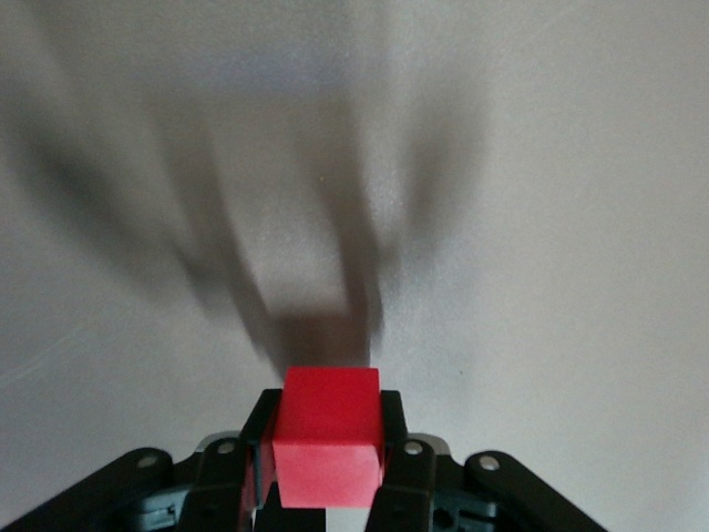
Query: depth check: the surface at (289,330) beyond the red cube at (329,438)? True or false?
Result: True.
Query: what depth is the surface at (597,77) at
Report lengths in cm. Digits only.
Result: 11.9
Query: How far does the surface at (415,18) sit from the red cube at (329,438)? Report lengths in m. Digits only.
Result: 0.119
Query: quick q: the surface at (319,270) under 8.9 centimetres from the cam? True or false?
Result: False.
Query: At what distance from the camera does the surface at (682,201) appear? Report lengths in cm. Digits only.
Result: 14.2
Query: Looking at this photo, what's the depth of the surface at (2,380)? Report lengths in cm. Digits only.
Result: 17.1
